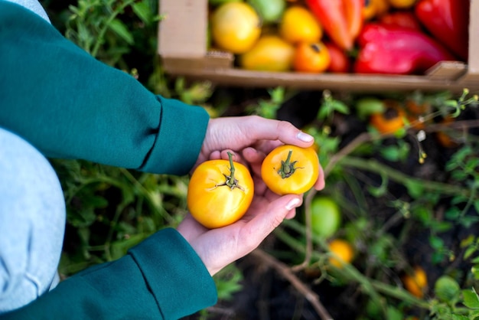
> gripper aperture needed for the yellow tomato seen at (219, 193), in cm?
I'd say 7.0 centimeters.
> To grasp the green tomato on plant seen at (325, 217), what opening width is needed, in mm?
54 millimeters or so.
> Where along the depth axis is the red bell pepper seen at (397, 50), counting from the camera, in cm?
About 77.4 centimeters.
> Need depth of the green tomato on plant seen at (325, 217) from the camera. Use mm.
Looks like 795 millimeters.
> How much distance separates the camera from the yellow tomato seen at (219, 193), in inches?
The camera is 23.5 inches from the yellow tomato seen at (219, 193).
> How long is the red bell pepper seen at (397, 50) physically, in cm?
Approximately 12.0 centimeters.
